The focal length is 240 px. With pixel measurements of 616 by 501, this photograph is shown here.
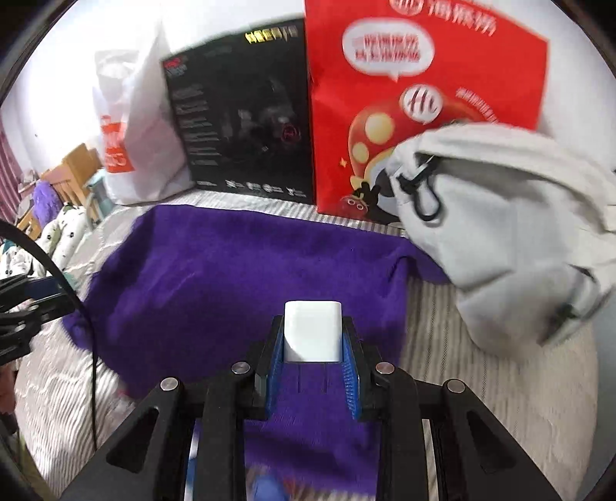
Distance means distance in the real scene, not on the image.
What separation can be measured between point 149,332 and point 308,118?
0.909 ft

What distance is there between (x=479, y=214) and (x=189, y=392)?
18.3cm

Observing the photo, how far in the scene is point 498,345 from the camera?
146 mm

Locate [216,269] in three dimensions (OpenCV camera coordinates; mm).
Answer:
(-105, 7, 241)

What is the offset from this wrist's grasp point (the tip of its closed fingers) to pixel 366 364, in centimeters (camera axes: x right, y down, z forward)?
(1.8, 0.1, -5.0)

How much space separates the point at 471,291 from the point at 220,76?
0.340 metres

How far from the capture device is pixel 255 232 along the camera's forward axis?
248mm

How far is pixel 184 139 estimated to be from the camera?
0.281 metres

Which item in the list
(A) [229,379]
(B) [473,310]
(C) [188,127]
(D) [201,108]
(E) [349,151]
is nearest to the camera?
(A) [229,379]

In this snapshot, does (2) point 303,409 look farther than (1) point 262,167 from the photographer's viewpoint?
No

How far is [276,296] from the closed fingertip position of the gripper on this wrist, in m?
0.097

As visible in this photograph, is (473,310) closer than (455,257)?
No

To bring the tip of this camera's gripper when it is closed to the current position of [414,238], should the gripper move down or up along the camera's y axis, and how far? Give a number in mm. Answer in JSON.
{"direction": "up", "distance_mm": 54}

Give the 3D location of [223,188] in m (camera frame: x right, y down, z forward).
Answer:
(-0.139, -0.114, 0.336)

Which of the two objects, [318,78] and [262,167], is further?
[262,167]

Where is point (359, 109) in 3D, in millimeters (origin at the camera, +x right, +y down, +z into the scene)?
(41, -136, 176)

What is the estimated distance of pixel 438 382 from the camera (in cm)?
16.1

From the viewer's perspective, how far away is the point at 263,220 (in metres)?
0.241

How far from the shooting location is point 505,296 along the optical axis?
4.97 inches

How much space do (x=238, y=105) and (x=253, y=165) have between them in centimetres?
8.4

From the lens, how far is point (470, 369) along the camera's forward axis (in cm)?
16.2

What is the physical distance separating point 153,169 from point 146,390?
0.312 m

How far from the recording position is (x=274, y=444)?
134 mm

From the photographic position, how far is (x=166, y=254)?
0.258 metres

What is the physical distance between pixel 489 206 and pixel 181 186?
0.414 metres

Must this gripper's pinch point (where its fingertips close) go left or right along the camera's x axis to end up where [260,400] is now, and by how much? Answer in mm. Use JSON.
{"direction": "left", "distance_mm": 18}

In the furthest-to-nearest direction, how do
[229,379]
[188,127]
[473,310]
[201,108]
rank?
[188,127] → [201,108] → [473,310] → [229,379]
